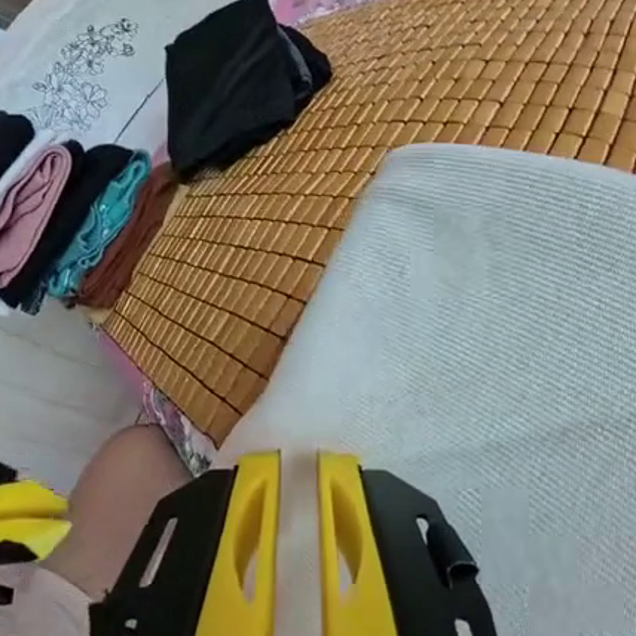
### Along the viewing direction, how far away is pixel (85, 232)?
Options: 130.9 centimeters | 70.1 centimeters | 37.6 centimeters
70.1 centimeters

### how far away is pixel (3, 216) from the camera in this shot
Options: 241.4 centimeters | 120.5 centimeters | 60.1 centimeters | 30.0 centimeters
60.1 centimeters

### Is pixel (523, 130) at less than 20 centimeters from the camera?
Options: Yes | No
No

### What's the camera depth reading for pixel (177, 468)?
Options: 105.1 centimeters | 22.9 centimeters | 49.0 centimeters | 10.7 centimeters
49.0 centimeters

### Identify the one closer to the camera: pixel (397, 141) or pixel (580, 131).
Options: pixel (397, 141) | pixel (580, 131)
pixel (580, 131)

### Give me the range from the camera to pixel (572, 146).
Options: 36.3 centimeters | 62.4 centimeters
36.3 centimeters

